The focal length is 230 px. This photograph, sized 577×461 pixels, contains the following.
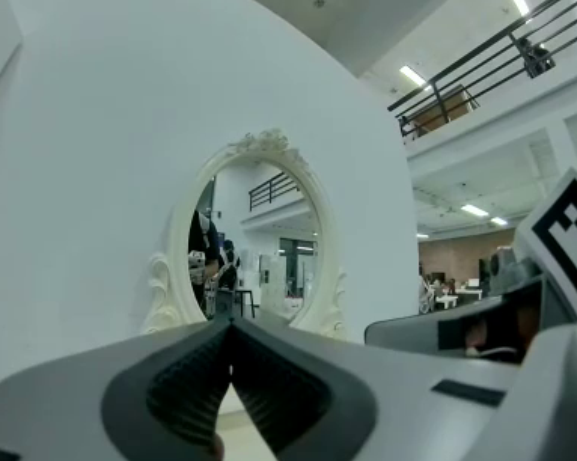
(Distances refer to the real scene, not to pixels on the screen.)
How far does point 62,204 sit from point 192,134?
1.379 feet

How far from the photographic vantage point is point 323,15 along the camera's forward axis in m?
3.351

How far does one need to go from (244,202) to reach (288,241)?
0.194 m

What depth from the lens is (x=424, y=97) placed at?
3025 mm

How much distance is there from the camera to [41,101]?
341mm

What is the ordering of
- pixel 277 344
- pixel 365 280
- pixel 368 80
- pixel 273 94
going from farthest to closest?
pixel 368 80 > pixel 365 280 > pixel 273 94 > pixel 277 344

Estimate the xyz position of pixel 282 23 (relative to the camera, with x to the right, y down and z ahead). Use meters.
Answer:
(0.038, -1.077, 0.933)

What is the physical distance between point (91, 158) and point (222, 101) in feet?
1.506

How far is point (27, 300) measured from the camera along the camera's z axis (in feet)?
1.026

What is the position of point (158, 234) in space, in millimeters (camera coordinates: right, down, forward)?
(-328, 15, 518)

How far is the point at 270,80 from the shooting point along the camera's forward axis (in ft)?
2.598

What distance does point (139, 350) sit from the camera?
6.9 centimetres

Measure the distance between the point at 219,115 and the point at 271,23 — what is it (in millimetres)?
724

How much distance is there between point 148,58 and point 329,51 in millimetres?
5010

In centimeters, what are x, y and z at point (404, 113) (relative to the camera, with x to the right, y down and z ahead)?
(186.4, -171.0, 322.3)

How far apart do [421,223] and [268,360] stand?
20.257 ft

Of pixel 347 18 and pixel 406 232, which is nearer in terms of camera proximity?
pixel 406 232

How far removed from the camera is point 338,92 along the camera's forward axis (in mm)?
1018

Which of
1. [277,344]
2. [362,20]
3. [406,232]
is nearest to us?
[277,344]

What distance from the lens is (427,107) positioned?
2.892 m

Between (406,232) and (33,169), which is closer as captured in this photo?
(33,169)

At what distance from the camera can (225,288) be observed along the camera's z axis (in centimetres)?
59.6
